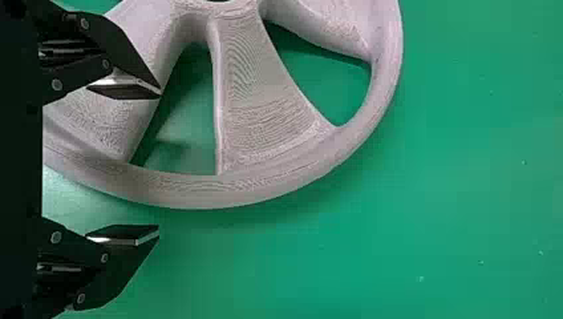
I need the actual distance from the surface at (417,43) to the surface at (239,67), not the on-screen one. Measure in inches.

Just about 7.8 in.

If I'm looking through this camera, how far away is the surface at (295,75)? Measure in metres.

Its depth is about 0.230 m.

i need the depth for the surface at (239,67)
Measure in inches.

About 7.3 in.

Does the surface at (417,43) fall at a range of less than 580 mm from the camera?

Yes

